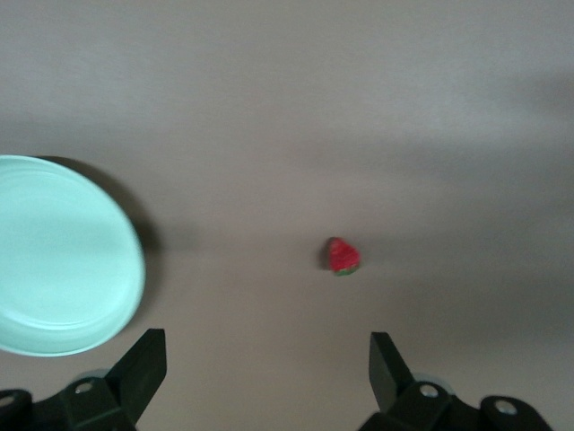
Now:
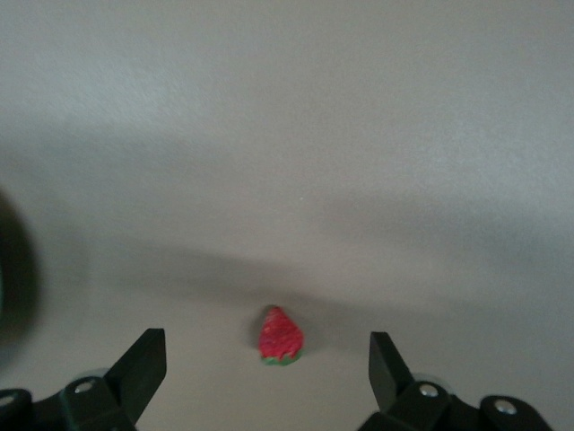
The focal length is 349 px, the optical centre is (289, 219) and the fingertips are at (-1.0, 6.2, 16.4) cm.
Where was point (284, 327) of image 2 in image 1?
[346, 249]
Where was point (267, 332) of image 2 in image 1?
[336, 254]
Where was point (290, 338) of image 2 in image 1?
[352, 255]
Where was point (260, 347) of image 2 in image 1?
[332, 264]
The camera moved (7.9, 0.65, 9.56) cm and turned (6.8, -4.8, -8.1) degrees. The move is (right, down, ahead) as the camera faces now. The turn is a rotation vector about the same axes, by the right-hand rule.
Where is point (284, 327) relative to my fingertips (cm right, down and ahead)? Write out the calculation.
Same point in image 1: (346, 249)
Lens distortion: small
Without the rotation = (346, 249) rotated by (-6.8, 4.8, 8.1) degrees = (370, 302)
Disparity in x = 370 - 284 = 86 px
Pixels from centre = 370 - 289 = 81 px
Depth = (focal length * move right - pixels from centre * move ahead) / disparity = (349 * 7.9 - 81 * 9.56) / 86 = (2757.1 - 774.36) / 86 = 1982.74 / 86 = 23.1 cm
Right of the camera = (x - centre x) * depth / focal length = (284 - 289) * 23.1 / 349 = -0.3 cm
Down from the camera = (y - centre y) * depth / focal length = (327 - 219) * 23.1 / 349 = 7.1 cm
From the fingertips = (right, down, depth) - fingertips = (-0.3, 7.1, 23.1) - (-1.0, 6.2, 16.4) = (0.7, 0.9, 6.7) cm
Between the fingers? no
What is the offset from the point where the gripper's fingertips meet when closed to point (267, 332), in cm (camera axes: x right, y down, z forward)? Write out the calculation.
Same point in image 1: (336, 254)
Lens distortion: small
Without the rotation = (336, 254) rotated by (-6.8, 4.8, 8.1) degrees = (359, 306)
Disparity in x = 359 - 267 = 92 px
Pixels from centre = 359 - 289 = 70 px
Depth = (focal length * move right - pixels from centre * move ahead) / disparity = (349 * 7.9 - 70 * 9.56) / 92 = (2757.1 - 669.2) / 92 = 2087.9 / 92 = 22.7 cm
Right of the camera = (x - centre x) * depth / focal length = (267 - 289) * 22.7 / 349 = -1.4 cm
Down from the camera = (y - centre y) * depth / focal length = (332 - 219) * 22.7 / 349 = 7.3 cm
From the fingertips = (right, down, depth) - fingertips = (-1.4, 7.3, 22.7) - (-1.0, 6.2, 16.4) = (-0.4, 1.1, 6.3) cm
Between the fingers? no
